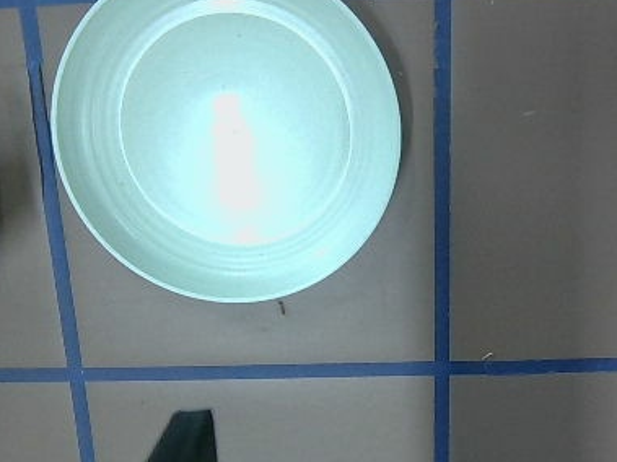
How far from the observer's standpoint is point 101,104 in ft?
1.480

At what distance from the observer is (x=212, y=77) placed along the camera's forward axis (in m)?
0.446

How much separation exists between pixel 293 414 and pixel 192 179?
167mm

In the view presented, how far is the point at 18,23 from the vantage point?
458 mm

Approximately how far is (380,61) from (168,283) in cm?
18.0

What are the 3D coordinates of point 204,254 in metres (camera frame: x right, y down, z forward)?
(-0.062, 0.014, 0.470)

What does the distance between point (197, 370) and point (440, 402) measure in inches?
6.27

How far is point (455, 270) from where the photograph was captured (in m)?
0.468

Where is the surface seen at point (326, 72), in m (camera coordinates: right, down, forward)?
(0.010, -0.091, 0.437)

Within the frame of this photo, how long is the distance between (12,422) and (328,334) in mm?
221

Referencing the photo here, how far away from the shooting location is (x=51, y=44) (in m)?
0.459

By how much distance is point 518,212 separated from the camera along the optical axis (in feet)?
1.490

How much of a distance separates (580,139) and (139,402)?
0.328 meters

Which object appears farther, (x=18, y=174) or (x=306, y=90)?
(x=18, y=174)

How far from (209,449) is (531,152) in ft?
1.148

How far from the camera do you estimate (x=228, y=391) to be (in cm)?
50.5

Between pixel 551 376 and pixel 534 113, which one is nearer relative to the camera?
pixel 534 113

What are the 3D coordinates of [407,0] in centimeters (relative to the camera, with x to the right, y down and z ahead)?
(5.6, -13.1, 43.0)

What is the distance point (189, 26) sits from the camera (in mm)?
438

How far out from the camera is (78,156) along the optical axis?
0.453 m

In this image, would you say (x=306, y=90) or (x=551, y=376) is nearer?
(x=306, y=90)
